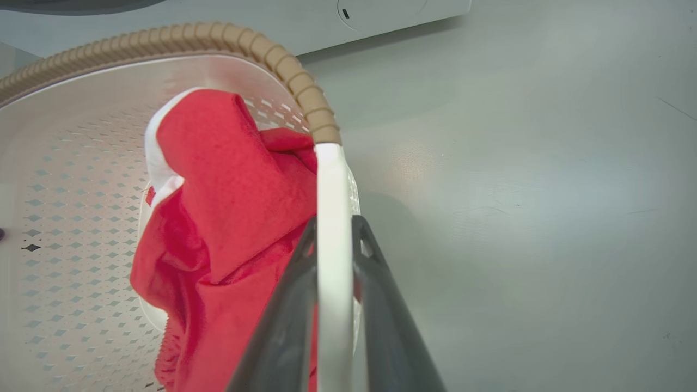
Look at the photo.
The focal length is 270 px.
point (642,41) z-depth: 0.22 meters
